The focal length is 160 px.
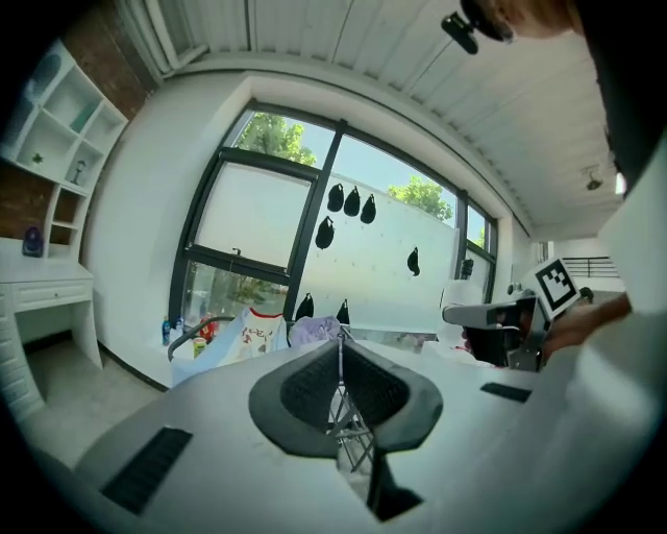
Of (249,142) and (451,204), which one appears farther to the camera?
(451,204)

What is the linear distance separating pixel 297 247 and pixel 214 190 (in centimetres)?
84.4

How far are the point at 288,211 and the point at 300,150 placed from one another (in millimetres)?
588

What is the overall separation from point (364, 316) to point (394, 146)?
5.698ft

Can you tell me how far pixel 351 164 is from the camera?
1.309 meters

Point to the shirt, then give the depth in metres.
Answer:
[261, 333], 0.623 metres

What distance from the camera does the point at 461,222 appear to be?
1594 millimetres

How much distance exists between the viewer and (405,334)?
1.463 meters

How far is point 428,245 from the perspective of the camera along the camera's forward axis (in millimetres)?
1505

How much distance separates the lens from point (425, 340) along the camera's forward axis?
5.082ft

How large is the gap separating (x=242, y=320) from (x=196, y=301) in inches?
29.57

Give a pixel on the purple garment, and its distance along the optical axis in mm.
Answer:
(314, 333), 745 mm

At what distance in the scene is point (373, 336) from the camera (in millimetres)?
1360

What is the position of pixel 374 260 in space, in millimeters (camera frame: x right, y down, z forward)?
(312, -41, 1344)

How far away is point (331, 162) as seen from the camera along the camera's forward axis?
1154mm

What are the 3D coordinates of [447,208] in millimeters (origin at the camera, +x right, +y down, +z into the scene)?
(1322, -692, 1628)

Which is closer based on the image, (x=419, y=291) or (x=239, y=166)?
(x=239, y=166)

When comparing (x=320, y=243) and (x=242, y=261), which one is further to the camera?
(x=320, y=243)

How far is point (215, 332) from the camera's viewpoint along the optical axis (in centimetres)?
101.4
